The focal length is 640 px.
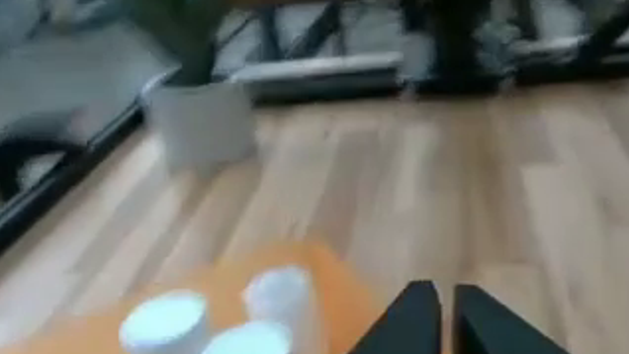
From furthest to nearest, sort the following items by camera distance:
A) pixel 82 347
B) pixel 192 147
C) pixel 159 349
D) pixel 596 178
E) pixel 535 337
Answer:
pixel 192 147
pixel 596 178
pixel 82 347
pixel 159 349
pixel 535 337

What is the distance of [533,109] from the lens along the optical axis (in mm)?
590

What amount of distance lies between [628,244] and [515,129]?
0.655 feet

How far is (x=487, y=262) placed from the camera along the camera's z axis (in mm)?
390

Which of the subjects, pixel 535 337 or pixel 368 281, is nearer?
pixel 535 337

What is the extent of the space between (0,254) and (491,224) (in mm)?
361

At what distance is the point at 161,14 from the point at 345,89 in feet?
0.700

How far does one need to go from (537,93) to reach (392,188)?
0.224 m

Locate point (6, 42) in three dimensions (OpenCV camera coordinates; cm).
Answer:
(-202.9, -89.0, 457.5)

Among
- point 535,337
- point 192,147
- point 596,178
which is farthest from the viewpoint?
point 192,147

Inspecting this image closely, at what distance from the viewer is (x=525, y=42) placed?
685 millimetres

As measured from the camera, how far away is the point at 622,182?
1.464ft

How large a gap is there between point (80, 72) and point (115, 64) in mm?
214

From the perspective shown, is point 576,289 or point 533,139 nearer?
point 576,289

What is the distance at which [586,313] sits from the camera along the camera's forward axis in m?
0.331

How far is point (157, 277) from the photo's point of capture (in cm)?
44.0

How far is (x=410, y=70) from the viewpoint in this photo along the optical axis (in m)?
0.674

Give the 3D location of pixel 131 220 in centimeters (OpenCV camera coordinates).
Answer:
(-14.1, 3.5, 52.1)

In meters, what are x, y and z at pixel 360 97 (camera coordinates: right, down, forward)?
(0.051, -0.084, 0.690)

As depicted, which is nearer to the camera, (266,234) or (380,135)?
(266,234)

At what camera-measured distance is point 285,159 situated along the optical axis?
22.95 inches

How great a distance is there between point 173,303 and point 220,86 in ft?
1.086

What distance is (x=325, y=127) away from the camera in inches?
24.84
